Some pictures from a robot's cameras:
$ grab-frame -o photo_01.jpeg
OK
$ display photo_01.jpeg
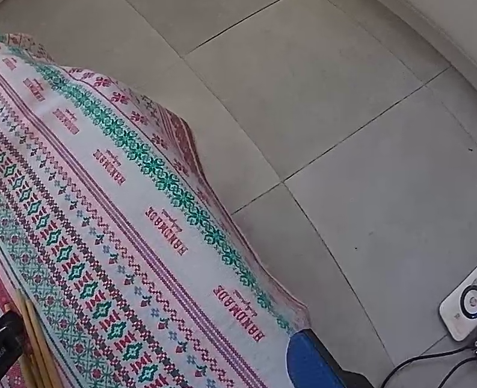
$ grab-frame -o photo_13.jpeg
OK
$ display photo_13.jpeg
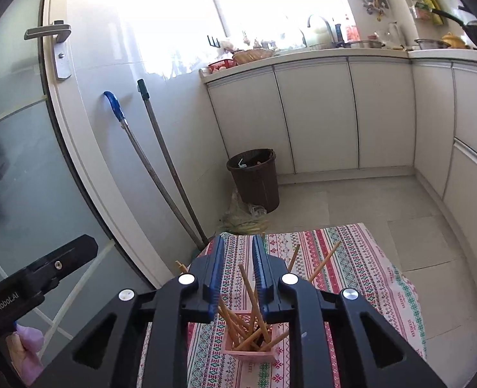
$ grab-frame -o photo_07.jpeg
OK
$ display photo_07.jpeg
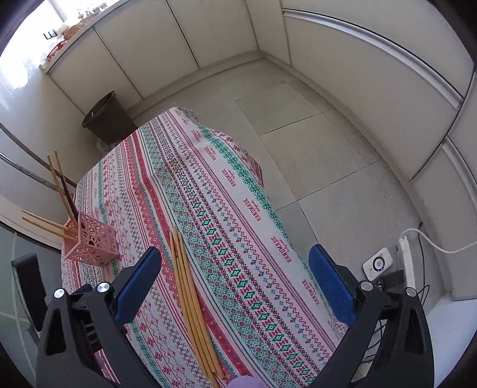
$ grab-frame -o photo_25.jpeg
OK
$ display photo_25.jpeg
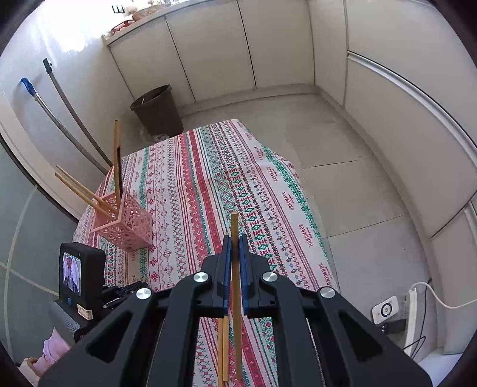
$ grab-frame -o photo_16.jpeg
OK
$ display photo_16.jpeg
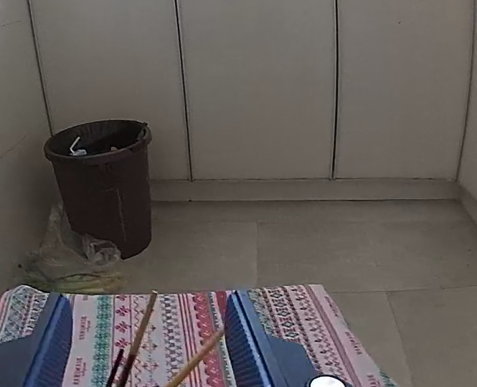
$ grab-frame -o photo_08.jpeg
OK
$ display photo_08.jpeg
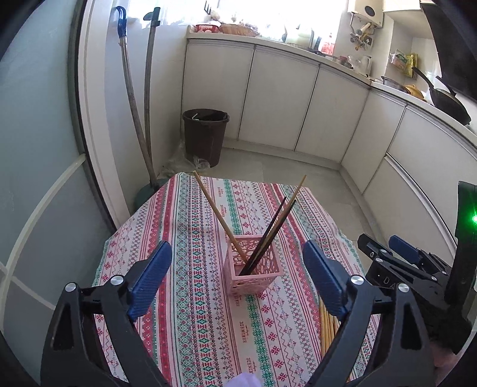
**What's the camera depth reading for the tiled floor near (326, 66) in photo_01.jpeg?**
The camera is 55.8 centimetres from the tiled floor near (326, 66) in photo_01.jpeg.

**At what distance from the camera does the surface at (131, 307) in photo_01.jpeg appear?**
Roughly 21.8 centimetres from the viewpoint.

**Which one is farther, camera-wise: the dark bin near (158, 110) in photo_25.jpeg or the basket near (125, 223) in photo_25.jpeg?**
The more distant is the dark bin.

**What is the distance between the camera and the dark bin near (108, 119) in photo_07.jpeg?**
It's roughly 70.4 centimetres from the lens.

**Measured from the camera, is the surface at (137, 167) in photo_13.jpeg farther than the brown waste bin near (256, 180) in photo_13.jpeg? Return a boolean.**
false

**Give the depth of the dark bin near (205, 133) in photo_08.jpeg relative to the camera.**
I'd say 87.3 centimetres.

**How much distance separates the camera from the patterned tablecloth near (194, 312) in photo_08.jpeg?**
25.8 centimetres, roughly.

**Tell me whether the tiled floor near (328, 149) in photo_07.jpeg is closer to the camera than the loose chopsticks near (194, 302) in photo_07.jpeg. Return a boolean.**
false

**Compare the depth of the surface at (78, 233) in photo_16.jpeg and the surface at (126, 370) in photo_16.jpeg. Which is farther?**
Probably the surface at (78, 233) in photo_16.jpeg.

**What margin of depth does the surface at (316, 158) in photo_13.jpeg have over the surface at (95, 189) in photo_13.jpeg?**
About 71.6 centimetres.

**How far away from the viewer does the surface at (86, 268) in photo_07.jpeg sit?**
It's 30.0 centimetres away.

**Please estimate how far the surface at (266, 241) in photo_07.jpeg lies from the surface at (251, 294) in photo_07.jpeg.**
approx 7.2 centimetres

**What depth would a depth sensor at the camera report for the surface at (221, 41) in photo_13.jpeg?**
Close to 118.1 centimetres.

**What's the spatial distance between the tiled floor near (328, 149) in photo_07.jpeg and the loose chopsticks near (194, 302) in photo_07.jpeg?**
I get 58.7 centimetres.

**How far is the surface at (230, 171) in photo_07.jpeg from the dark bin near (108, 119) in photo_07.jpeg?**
Approximately 83.2 centimetres.

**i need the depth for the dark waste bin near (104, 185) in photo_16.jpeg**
It's about 93.1 centimetres away.

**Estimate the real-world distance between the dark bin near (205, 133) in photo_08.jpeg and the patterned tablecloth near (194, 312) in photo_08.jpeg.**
About 79.8 centimetres.

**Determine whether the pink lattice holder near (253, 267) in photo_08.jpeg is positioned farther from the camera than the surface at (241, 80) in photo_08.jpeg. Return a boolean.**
false

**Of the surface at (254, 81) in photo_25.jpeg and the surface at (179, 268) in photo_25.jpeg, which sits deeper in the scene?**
The surface at (254, 81) in photo_25.jpeg is farther.

